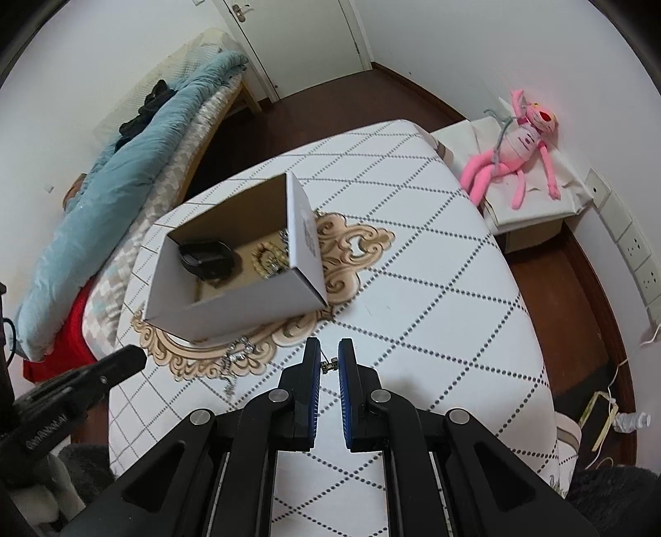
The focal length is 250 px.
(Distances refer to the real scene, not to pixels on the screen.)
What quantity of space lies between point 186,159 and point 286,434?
35.11 inches

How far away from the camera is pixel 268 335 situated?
0.236 meters

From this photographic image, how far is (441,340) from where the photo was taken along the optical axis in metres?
0.184

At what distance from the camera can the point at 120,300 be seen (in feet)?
1.308

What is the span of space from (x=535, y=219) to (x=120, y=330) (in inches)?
34.84

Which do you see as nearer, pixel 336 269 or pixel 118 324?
pixel 336 269

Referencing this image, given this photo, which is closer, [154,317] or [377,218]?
[154,317]

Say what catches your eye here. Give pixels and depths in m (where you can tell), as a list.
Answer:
- silver necklace [236,357]
- pink plush toy [517,153]: 0.474 m
- blue duvet [124,173]: 0.441 m
- white cardboard box [236,314]: 0.216 m

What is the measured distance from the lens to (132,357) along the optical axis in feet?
0.414

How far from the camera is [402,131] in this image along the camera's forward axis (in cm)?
32.3

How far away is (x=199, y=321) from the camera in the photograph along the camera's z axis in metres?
0.218

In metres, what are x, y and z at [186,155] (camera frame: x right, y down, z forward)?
(-0.480, -0.425, 0.690)

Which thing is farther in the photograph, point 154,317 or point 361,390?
point 154,317

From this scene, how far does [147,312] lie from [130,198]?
45.0cm

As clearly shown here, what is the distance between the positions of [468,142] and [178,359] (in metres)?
0.849

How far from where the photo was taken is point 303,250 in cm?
19.5

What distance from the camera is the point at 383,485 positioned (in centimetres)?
14.3

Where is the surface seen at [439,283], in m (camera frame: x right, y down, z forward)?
(0.096, 0.002, 0.206)
